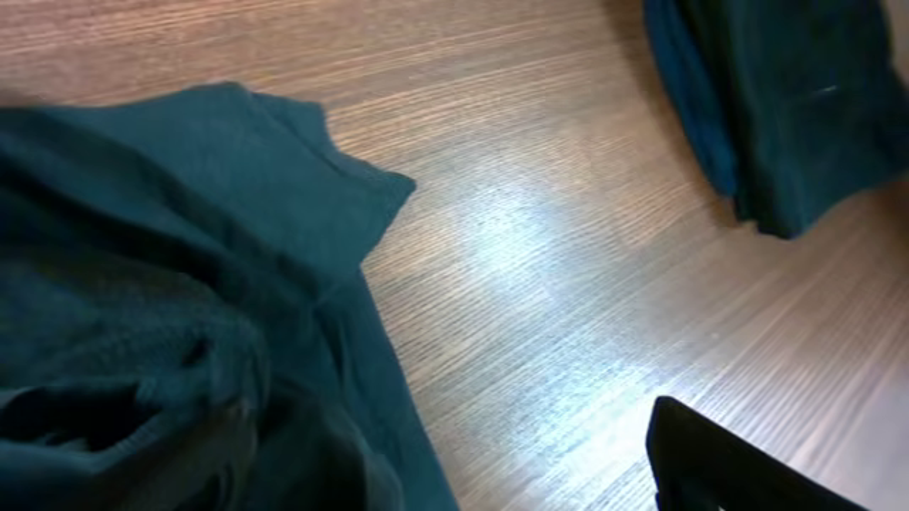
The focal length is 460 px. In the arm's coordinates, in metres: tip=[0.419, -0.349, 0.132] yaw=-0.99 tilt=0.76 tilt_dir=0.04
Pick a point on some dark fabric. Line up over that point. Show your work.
Dark fabric: pixel (193, 185)
Spot straight below the gripper: (324, 371)
Gap right in the picture ≈ -0.062 m
Gap up in the picture ≈ 0.081 m
Picture right, in the arm's axes = (cos(yaw), sin(yaw)) = (cos(-0.99), sin(-0.99)) = (0.549, -0.836)
Picture up, in the arm's axes = (-sin(yaw), cos(yaw)) = (0.836, 0.549)
Move = gap right · picture right + gap up · picture up = -0.062 · (0.549, -0.836) + 0.081 · (0.836, 0.549) = (0.034, 0.096) m
Target = tip + move = (0.419, -0.349) + (0.034, 0.096) = (0.453, -0.253) m
Length of the move = √(0.034² + 0.096²) = 0.102 m
Lined up before moving (within 0.02 m)? 0.102 ≥ 0.02, so no
